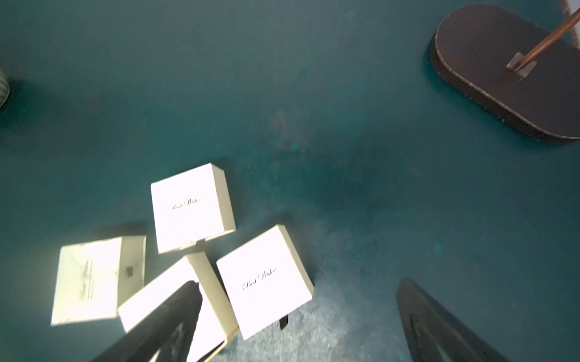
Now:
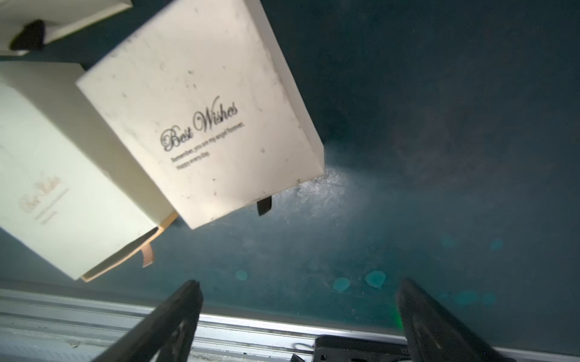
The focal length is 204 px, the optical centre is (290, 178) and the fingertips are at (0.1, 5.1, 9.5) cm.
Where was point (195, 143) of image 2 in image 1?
[257, 286]
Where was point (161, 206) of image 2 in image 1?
[231, 325]
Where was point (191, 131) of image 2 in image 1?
[256, 280]
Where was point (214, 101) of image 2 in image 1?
[266, 269]
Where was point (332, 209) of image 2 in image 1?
[323, 333]
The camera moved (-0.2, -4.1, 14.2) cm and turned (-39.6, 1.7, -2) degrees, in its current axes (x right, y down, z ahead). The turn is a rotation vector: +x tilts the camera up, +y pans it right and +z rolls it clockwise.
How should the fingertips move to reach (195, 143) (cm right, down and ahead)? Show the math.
Match in image 1: (257, 286)
Lens distortion: small
With the camera's turn undone = (257, 286) rotated by (39.6, -1.7, 2) degrees = (253, 135)
Parallax in x = 253 - 195 = 58 px
Pixels from centre = 253 - 290 = -37 px
Depth = (focal length · move right - pixels from centre · move ahead) / parallax = (204 · (-0.2) - (-37) · 14.2) / 58 = (-40.8 - (-525.4)) / 58 = 484.6 / 58 = 8.4 cm
Right of the camera = (x - centre x) · depth / focal length = (195 - 290) · 8.4 / 204 = -3.9 cm
Down from the camera = (y - centre y) · depth / focal length = (143 - 178) · 8.4 / 204 = -1.4 cm
Offset = (right, down, depth) - fingertips = (-3.9, -1.4, 8.4) - (0.1, 5.1, 9.5) = (-4.0, -6.5, -1.1) cm
Between the fingers? no
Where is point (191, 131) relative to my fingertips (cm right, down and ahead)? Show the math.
Match in image 1: (256, 280)
Lens distortion: small
With the camera's turn undone = (256, 280) rotated by (39.6, -1.7, 2) degrees = (252, 130)
Parallax in x = 252 - 191 = 61 px
Pixels from centre = 252 - 290 = -38 px
Depth = (focal length · move right - pixels from centre · move ahead) / parallax = (204 · (-0.2) - (-38) · 14.2) / 61 = (-40.8 - (-539.6)) / 61 = 498.8 / 61 = 8.2 cm
Right of the camera = (x - centre x) · depth / focal length = (191 - 290) · 8.2 / 204 = -4.0 cm
Down from the camera = (y - centre y) · depth / focal length = (131 - 178) · 8.2 / 204 = -1.9 cm
Offset = (right, down, depth) - fingertips = (-4.0, -1.9, 8.2) - (0.1, 5.1, 9.5) = (-4.1, -7.0, -1.3) cm
Between the fingers? no
